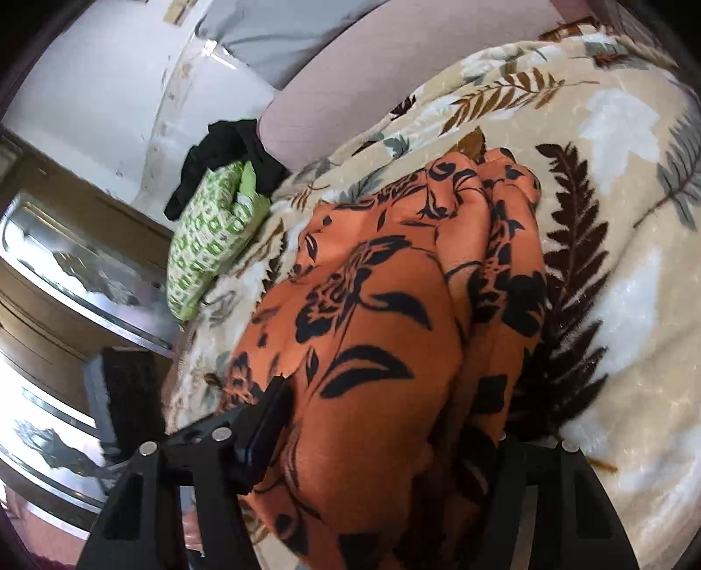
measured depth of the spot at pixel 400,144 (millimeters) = 303
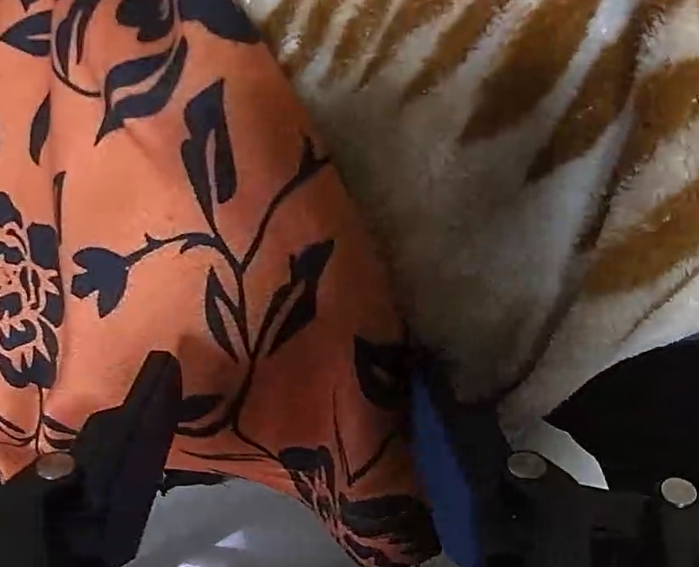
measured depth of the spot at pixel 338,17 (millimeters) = 107
